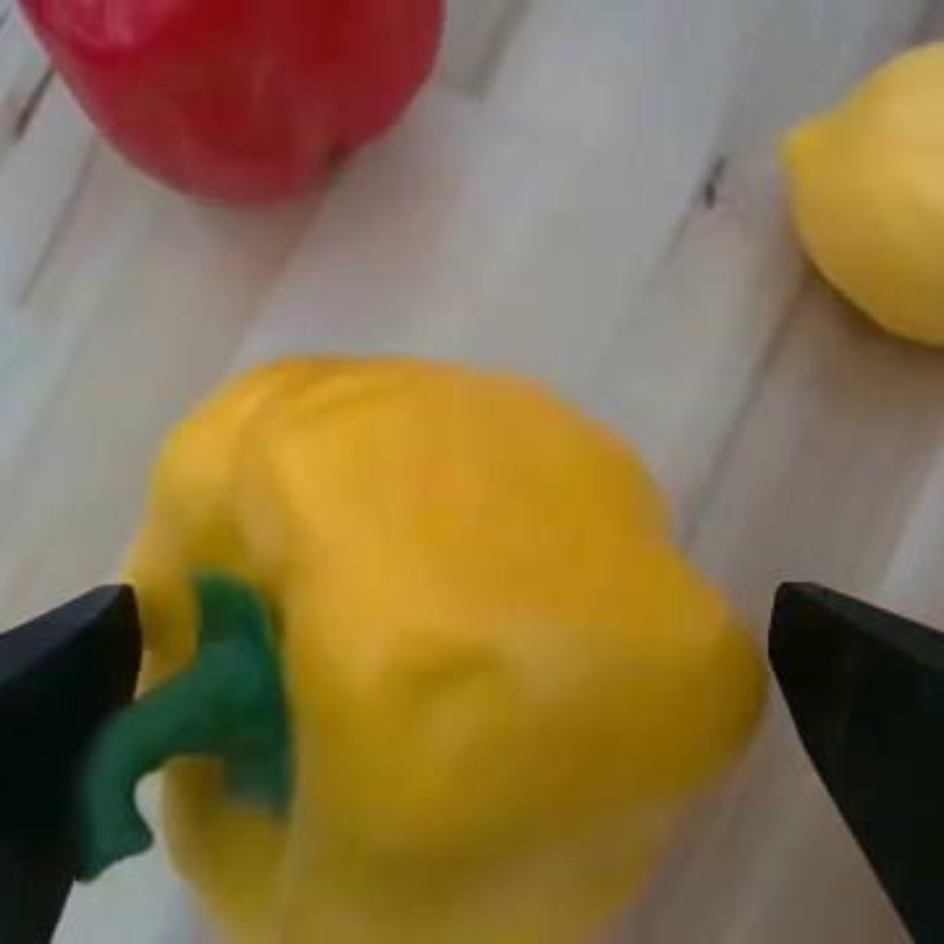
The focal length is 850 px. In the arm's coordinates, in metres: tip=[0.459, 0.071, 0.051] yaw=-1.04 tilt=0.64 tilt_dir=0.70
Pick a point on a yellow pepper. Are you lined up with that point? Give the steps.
Yellow pepper: at (423, 654)
Where the gripper would land if lowered vertically: (456, 628)
Gap right in the picture ≈ -0.002 m
Gap up in the picture ≈ -0.006 m
Picture right, in the arm's axes = (cos(yaw), sin(yaw)) = (cos(-1.04), sin(-1.04)) = (0.506, -0.862)
Picture up, in the arm's axes = (-sin(yaw), cos(yaw)) = (0.862, 0.506)
Move = gap right × picture right + gap up × picture up = -0.002 × (0.506, -0.862) + (-0.006) × (0.862, 0.506) = (-0.006, -0.001) m
New position = tip + move = (0.459, 0.071) + (-0.006, -0.001) = (0.453, 0.070) m
Distance to move = √((-0.006)² + (-0.001)²) = 0.006 m
Lined up (within 0.02 m)? 0.006 < 0.02, so yes
